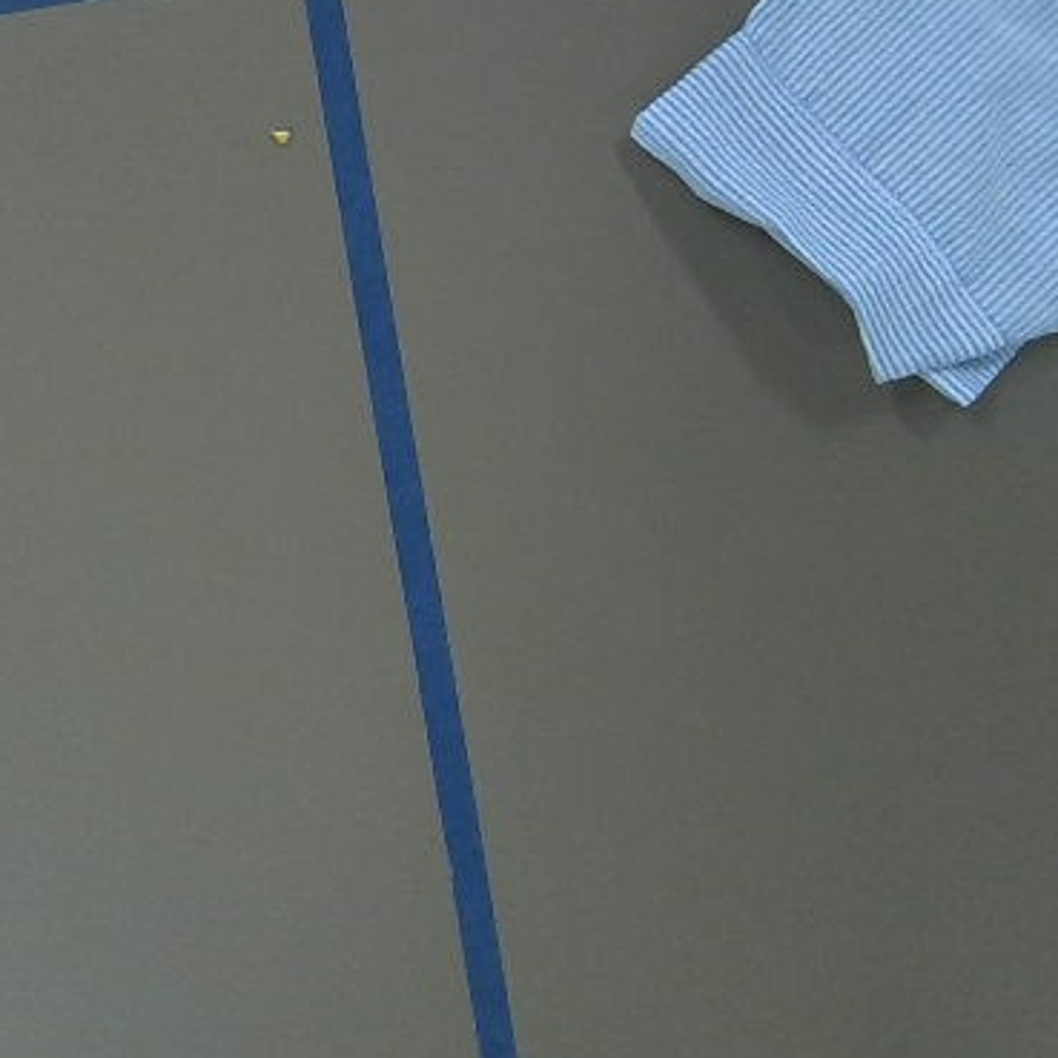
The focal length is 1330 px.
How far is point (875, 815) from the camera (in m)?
0.365
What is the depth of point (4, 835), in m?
0.364
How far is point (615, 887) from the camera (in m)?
0.365
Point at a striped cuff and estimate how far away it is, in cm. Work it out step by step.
Pixel: (729, 130)
Edges: (683, 79), (975, 395)
Span in the image = sqrt((975 - 683)^2 + (395 - 79)^2) = 430 px
Physical span: about 11.5 cm
Depth = focal length * physical span / span in the image = 1330 * 11.5 / 430 = 35.6 cm
